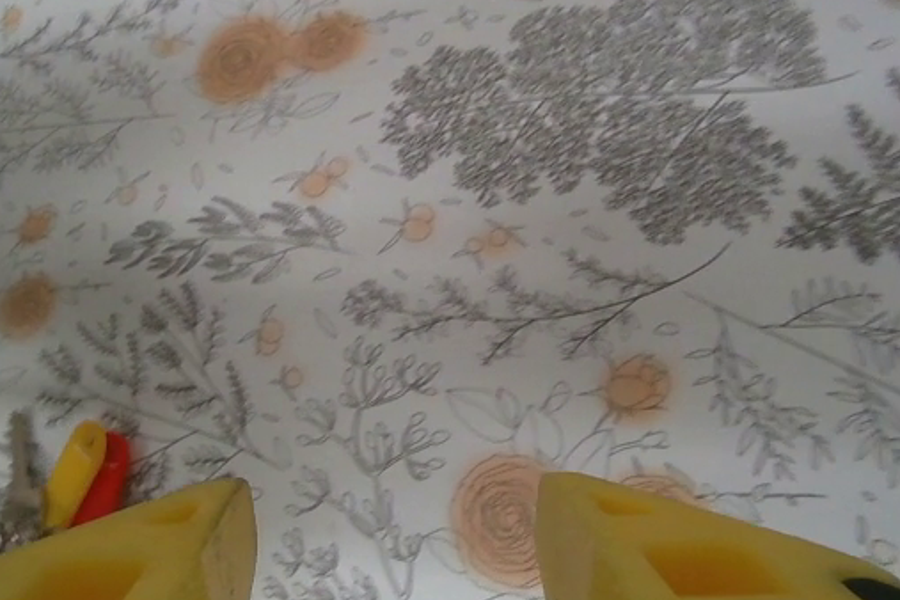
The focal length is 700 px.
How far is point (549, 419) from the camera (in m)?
0.220
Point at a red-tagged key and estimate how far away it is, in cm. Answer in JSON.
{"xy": [103, 499], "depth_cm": 25.1}
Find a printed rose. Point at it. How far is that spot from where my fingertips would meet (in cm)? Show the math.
Where the fingertips would meet: at (395, 506), depth ≈ 9.3 cm
Printed rose: at (497, 492), depth ≈ 21.8 cm
Forward = object depth - fingertip depth = 21.8 - 9.3 = 12.5 cm
Right of the fingertips ≈ 3.4 cm
Down from the fingertips ≈ 4.3 cm
Straight-line distance = √(forward² + right² + down²) = √(12.5² + 3.4² + 4.3²) = 13.6 cm
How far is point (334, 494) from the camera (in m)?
0.232
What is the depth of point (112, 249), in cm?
29.6
